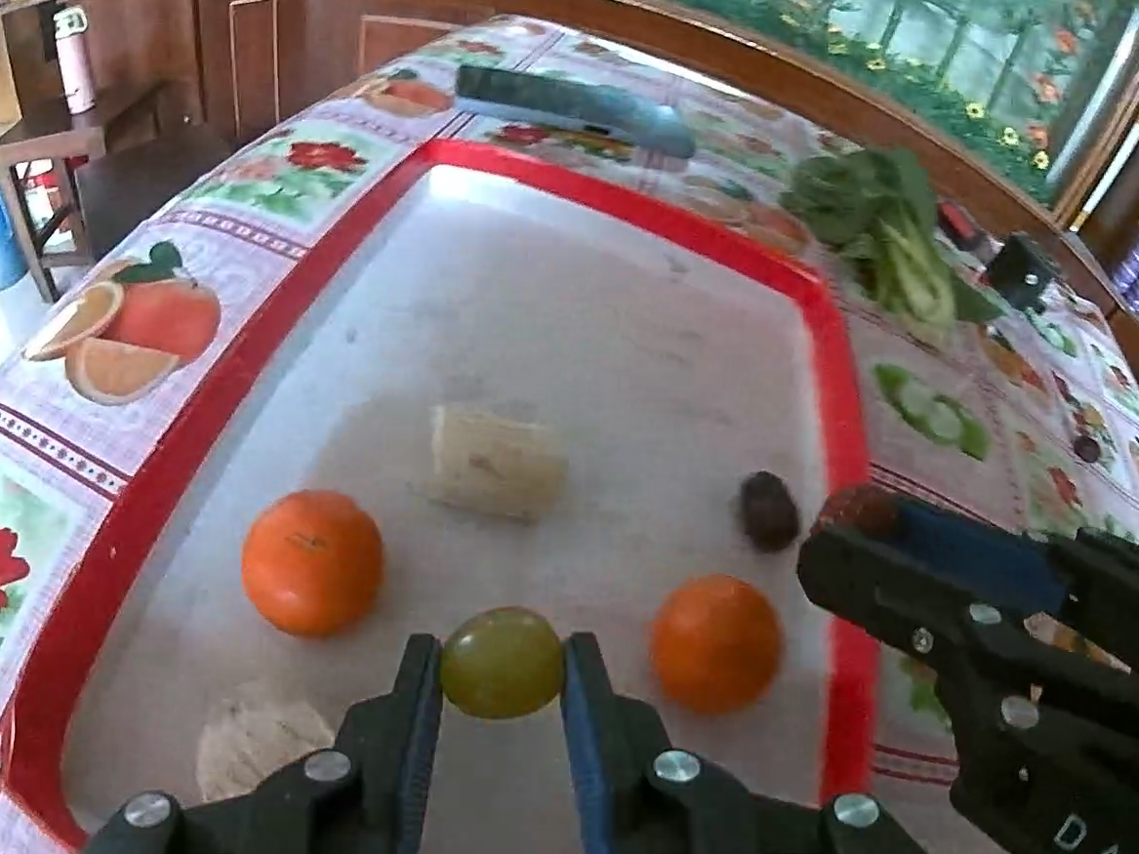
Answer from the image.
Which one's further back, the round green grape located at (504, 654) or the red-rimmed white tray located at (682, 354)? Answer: Looks like the red-rimmed white tray.
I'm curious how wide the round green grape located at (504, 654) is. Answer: I'd put it at 2.4cm.
